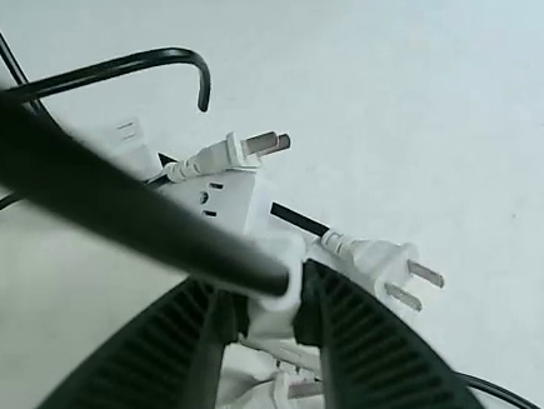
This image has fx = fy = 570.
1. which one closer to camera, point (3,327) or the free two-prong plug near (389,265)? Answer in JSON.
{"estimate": "free two-prong plug near (389,265)"}
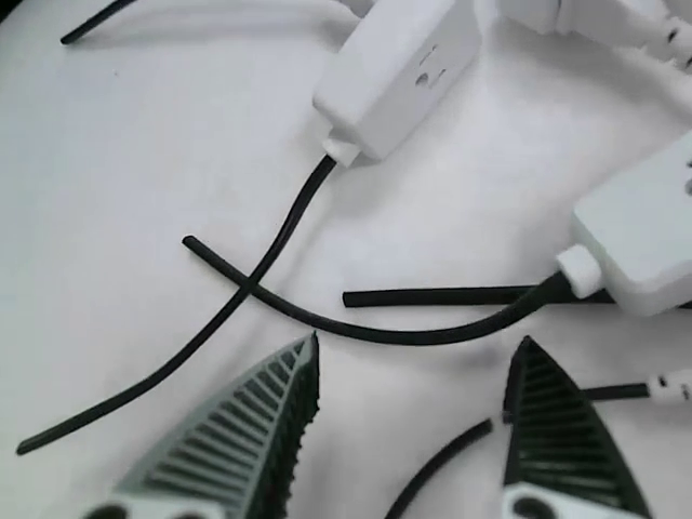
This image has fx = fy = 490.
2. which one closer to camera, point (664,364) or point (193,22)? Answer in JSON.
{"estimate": "point (664,364)"}
